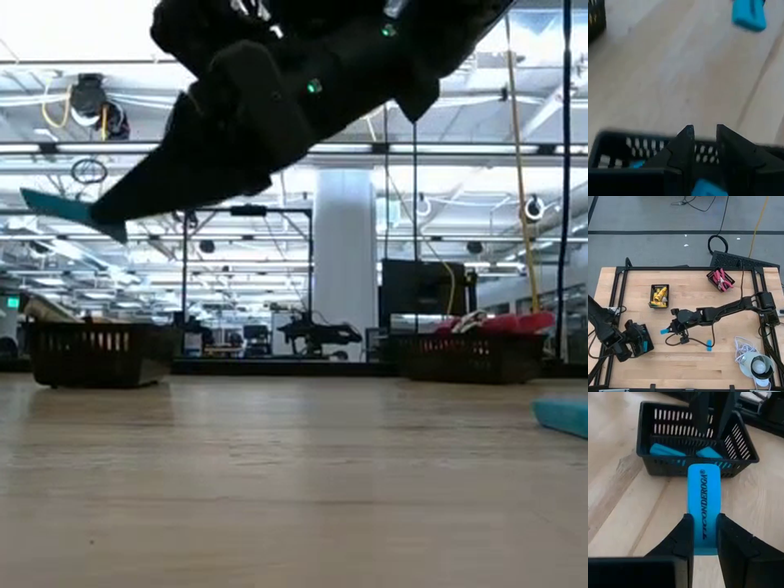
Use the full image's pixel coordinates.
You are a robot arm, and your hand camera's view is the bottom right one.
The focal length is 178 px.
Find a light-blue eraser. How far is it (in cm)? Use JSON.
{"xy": [703, 495], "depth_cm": 10.8}
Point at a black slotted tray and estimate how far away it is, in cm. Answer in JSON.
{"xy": [674, 468], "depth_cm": 23.9}
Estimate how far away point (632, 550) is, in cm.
19.1
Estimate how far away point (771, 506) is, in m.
0.258
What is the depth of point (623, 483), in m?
0.236
